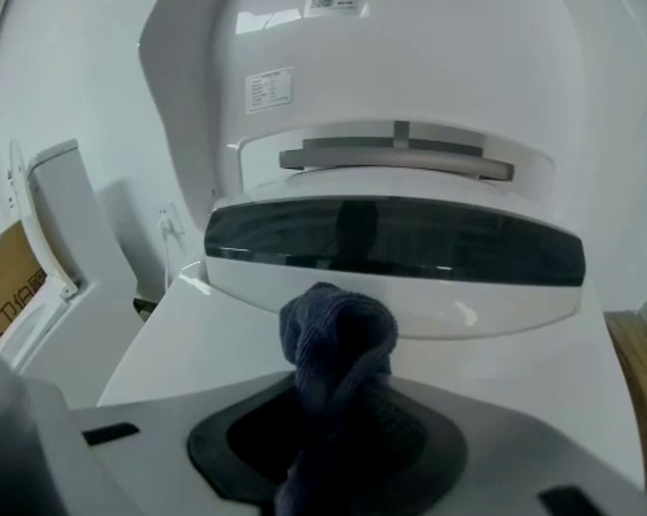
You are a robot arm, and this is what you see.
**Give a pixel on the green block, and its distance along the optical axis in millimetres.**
not visible

**How far is the point at 427,132 beyond the point at 424,393 as seen from the camera (millimetres)? Just the number.**
193

